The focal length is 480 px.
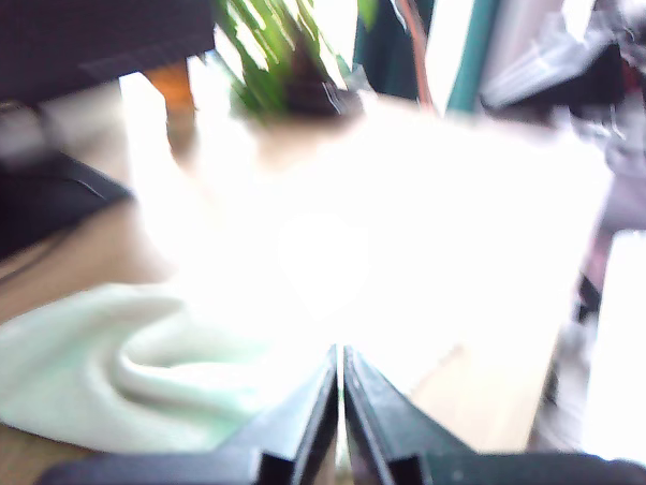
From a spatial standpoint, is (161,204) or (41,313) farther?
(161,204)

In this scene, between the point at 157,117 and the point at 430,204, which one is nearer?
the point at 430,204

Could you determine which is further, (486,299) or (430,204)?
(430,204)

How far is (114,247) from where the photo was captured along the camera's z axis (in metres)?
0.46

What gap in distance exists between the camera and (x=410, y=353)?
365 mm

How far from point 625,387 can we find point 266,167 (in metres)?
0.44

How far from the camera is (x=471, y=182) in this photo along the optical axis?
2.007ft

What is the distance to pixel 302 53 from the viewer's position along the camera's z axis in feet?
2.40

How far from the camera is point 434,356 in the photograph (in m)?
0.36

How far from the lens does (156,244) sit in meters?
0.46

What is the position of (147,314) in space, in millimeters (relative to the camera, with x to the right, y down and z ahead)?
(-116, 48, 320)

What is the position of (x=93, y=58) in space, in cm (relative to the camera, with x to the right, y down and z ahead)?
(-22.7, -18.2, 48.8)

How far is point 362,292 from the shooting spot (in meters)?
0.42

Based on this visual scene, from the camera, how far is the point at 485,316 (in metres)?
0.41

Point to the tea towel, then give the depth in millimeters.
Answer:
[114,369], 299 millimeters

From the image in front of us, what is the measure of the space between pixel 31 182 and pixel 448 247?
448 millimetres

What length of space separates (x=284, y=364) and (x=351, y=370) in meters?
0.24

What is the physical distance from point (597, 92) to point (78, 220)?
1.504 ft
